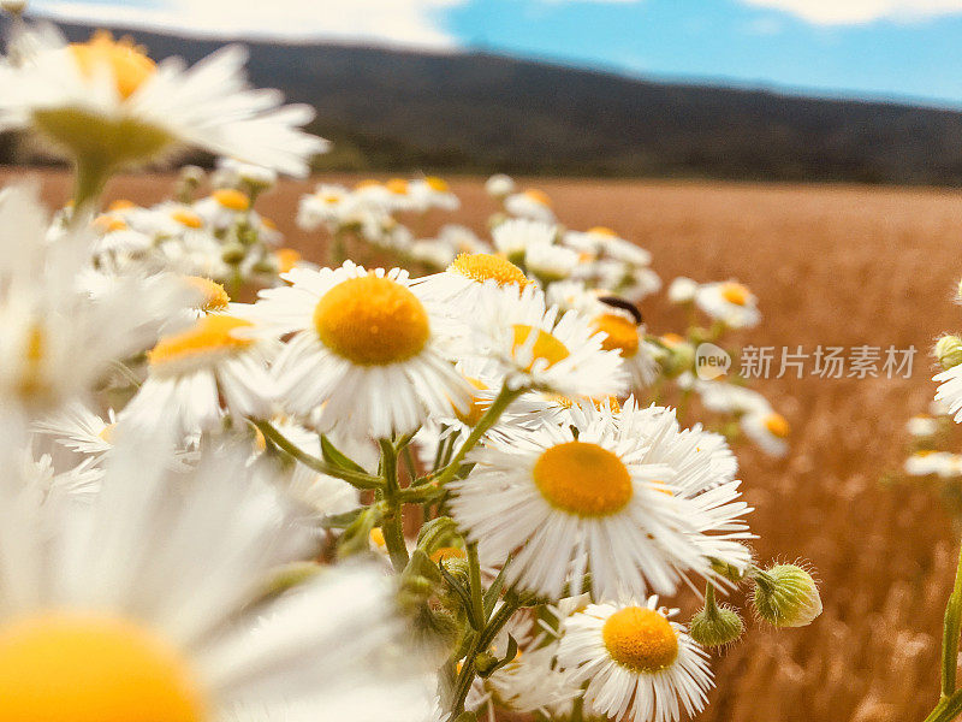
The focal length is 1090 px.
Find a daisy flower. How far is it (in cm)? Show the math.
Pixel: (586, 507)
Endpoints: (449, 485), (735, 533)
Size in pixels = sqrt((735 - 449)^2 + (533 - 485)^2) = 290 px
Real size ≈ 1.9 cm
Distance = focal length * real size / size in pixels = 1090 * 1.9 / 290 = 7.1 cm
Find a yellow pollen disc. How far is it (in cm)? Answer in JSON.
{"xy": [372, 321], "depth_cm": 7.1}
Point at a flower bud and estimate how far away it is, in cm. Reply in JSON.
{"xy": [787, 596], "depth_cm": 8.8}
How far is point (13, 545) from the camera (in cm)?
4.6
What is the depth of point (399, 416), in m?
0.067
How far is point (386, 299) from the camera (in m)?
0.072
